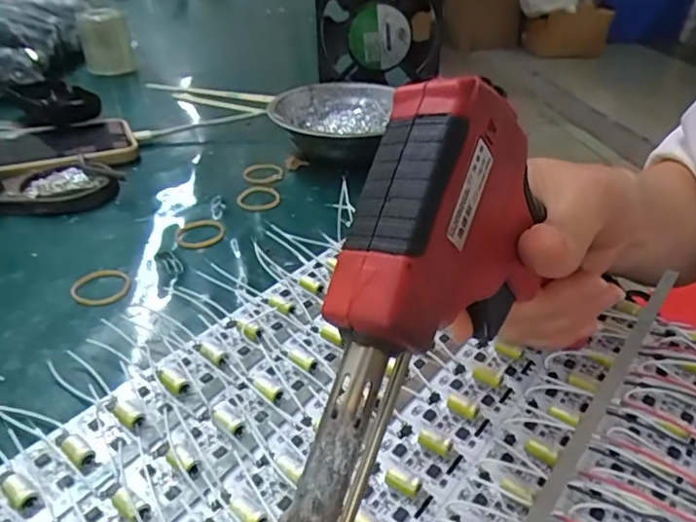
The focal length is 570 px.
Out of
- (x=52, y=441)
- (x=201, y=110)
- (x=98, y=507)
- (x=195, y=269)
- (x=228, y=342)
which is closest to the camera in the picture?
(x=98, y=507)

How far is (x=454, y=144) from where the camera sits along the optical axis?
0.531ft

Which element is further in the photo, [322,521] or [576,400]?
[576,400]

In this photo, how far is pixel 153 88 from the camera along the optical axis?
611 mm

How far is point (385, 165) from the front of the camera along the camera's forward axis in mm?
166

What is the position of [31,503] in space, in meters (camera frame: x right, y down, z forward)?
(-0.113, 0.087, 0.203)

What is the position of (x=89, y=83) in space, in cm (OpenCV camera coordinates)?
(-32.2, -22.1, 70.3)

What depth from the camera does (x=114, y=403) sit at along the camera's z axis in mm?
239

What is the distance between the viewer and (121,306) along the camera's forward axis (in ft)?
0.996

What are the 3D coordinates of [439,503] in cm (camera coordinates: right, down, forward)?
(3.3, 8.8, 20.7)

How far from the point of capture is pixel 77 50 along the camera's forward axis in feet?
2.325

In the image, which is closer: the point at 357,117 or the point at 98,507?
the point at 98,507

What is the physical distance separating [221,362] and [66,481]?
7.5cm

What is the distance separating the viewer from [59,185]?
414 mm

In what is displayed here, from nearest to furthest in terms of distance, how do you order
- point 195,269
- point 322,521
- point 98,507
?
1. point 322,521
2. point 98,507
3. point 195,269

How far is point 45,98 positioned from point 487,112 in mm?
556

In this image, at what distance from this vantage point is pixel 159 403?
24.4 cm

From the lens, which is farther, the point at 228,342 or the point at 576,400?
the point at 228,342

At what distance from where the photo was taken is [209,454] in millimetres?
222

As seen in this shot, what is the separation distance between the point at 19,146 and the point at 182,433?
416 millimetres

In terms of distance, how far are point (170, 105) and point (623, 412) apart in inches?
22.66

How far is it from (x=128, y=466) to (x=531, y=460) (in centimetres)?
15.5

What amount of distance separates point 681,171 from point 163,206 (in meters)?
0.352
